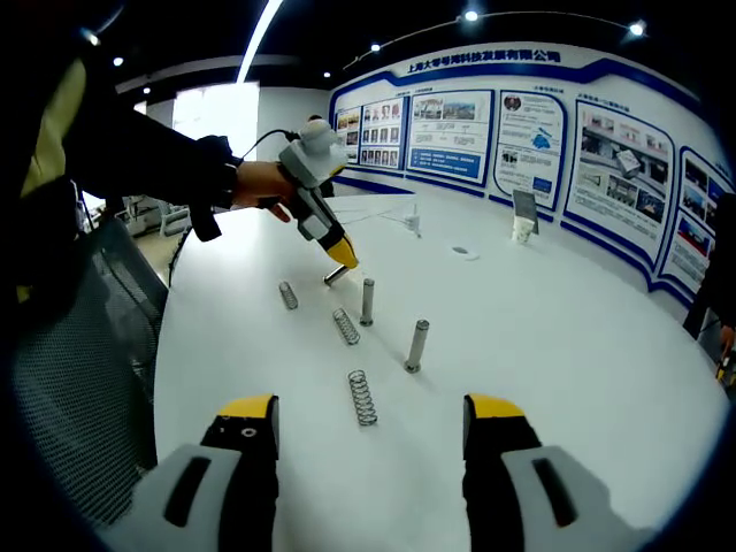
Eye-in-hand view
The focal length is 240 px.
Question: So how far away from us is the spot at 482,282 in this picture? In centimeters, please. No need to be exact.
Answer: about 41cm

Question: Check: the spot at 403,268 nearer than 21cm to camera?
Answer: no

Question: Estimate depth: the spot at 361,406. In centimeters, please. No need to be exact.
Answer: about 18cm

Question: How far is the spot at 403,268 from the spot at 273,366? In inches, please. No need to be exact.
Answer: about 11in

